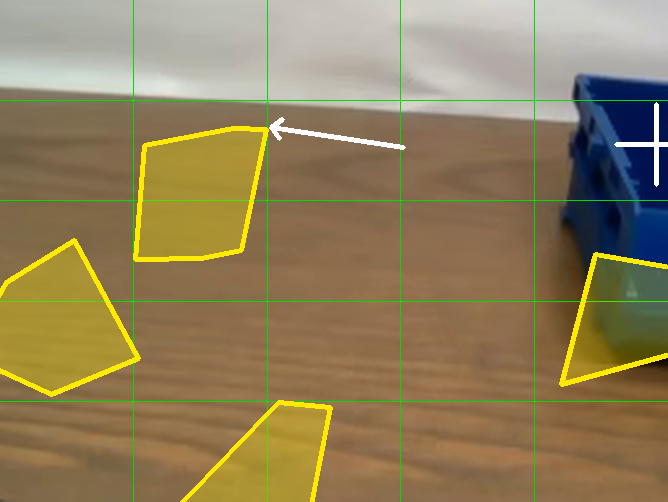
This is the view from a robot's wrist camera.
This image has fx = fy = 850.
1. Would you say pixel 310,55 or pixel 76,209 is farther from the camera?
Pixel 310,55
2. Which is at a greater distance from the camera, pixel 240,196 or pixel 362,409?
Pixel 240,196
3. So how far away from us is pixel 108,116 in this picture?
Approx. 0.603 meters
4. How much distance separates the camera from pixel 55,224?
Approx. 0.478 meters
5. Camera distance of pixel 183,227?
Approx. 0.481 meters
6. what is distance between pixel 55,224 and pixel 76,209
Approx. 0.021 meters
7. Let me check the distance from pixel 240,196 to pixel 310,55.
Approx. 0.143 meters
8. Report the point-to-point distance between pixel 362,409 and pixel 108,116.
Approx. 0.338 meters
